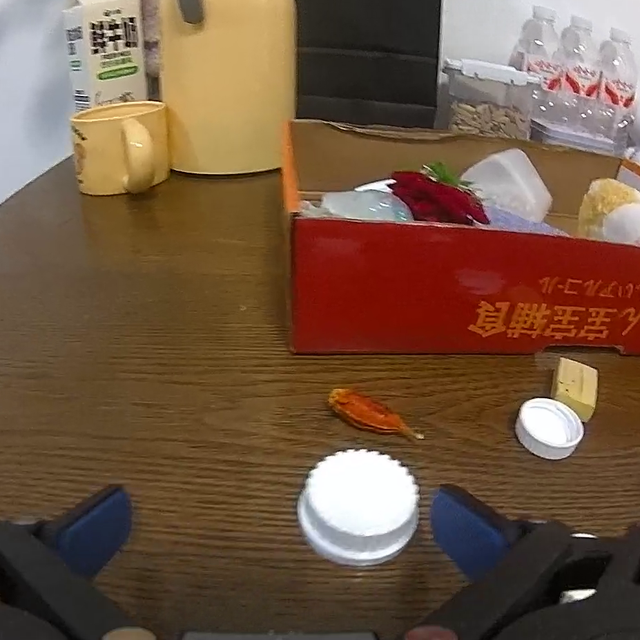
The white cap near (x=360, y=501) measures 40 mm across.
Of the white cap near (x=360, y=501) and the yellow-and-white plush toy near (x=616, y=212), the one in front from the camera's view is the white cap.
The red cardboard box near (x=367, y=286) is at a depth of 224 mm.
